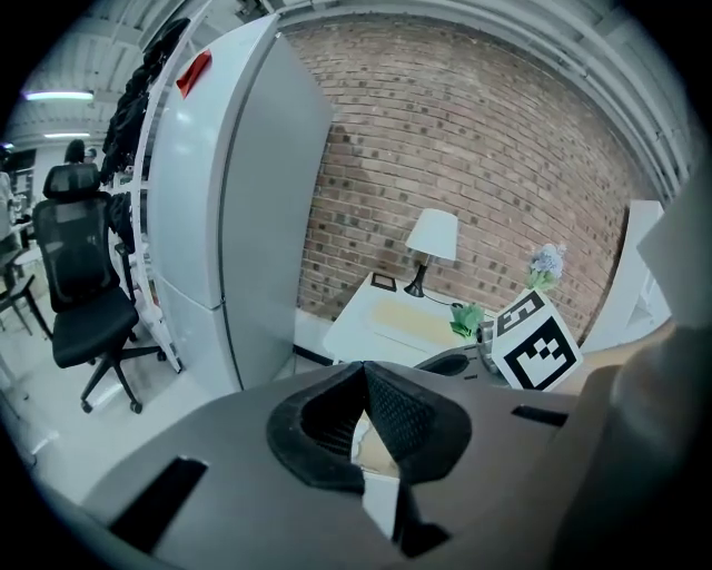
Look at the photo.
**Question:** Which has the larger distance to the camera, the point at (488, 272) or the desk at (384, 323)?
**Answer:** The point at (488, 272)

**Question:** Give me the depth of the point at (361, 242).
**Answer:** Around 85.0 cm

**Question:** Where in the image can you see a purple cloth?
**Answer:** Not found

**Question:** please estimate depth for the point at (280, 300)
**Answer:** Around 79.3 cm

